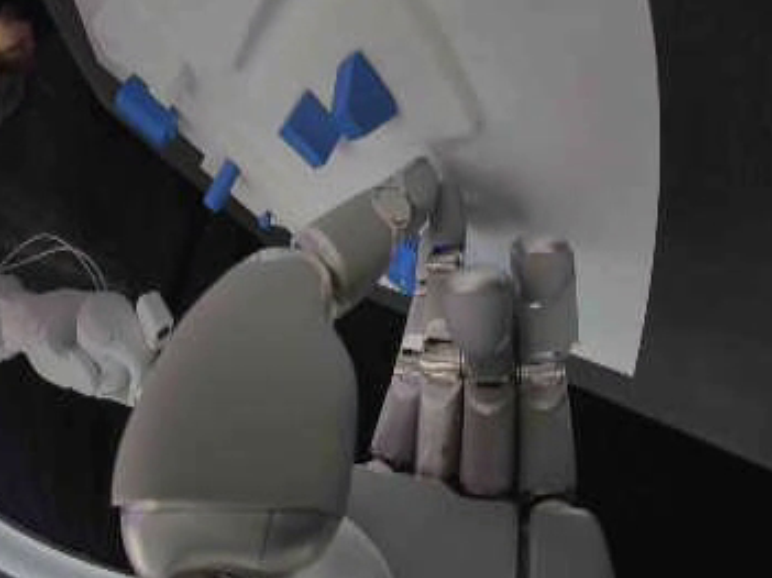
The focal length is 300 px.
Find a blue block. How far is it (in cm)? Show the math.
Position in the image: (364, 99)
Endpoints: (338, 71), (375, 126)
Apparent span = sqrt((375 - 338)**2 + (126 - 71)**2) = 66 px
Physical span ~ 1.8 cm
Distance from the camera = focal length * physical span / apparent span = 300 * 1.8 / 66 = 8.2 cm
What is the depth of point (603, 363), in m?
0.157
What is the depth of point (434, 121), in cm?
8.9
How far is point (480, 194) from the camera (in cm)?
11.5
